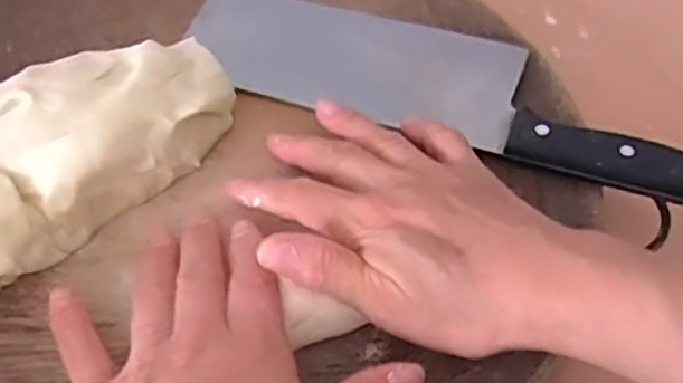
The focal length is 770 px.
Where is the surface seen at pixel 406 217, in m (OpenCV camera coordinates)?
(0.025, 0.010, 0.296)

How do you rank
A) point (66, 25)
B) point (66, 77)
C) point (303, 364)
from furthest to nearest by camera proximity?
1. point (66, 25)
2. point (66, 77)
3. point (303, 364)

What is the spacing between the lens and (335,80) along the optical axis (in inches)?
15.94

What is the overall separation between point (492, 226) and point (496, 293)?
0.03 m

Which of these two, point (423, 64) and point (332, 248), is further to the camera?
point (423, 64)

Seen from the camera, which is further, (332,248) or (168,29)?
(168,29)

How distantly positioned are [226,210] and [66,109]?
0.253 feet

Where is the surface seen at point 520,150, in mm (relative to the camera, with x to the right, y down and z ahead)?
(87, -20, 371)

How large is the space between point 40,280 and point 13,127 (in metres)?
0.06

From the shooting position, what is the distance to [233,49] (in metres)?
0.43

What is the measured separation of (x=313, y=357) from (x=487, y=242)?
8.7cm

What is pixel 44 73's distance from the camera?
347mm

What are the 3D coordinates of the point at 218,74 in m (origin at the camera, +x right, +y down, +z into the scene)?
(-0.057, -0.055, 0.372)

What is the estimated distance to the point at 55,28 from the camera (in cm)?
43.3

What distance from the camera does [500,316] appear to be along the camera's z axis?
0.909 ft

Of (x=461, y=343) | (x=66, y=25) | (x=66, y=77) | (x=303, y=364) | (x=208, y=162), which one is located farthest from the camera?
(x=66, y=25)

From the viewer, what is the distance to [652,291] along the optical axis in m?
0.25

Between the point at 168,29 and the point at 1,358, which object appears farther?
the point at 168,29

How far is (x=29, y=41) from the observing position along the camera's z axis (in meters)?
0.43

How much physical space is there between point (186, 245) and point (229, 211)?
0.03m

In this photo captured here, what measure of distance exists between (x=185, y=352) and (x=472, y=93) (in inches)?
7.96

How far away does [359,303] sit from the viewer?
0.949 feet

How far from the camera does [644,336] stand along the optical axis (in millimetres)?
251
